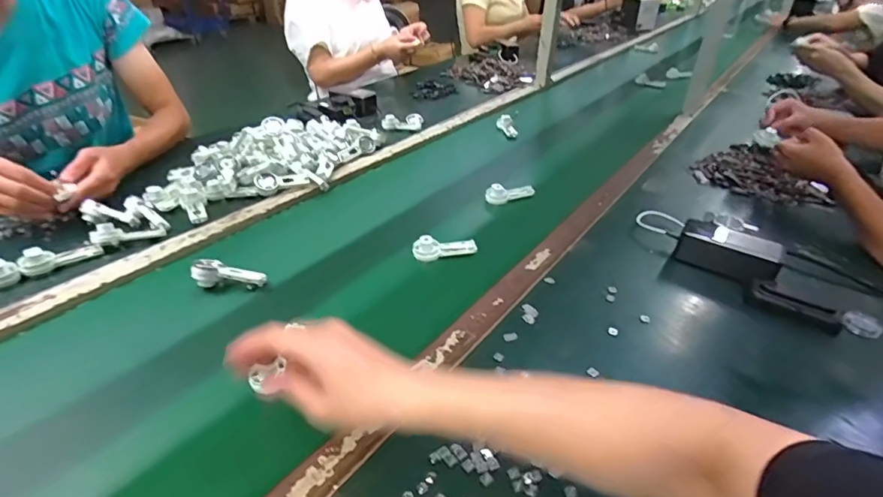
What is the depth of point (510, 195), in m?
0.837
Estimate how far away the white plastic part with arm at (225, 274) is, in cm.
63.1
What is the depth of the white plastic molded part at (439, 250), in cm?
70.2
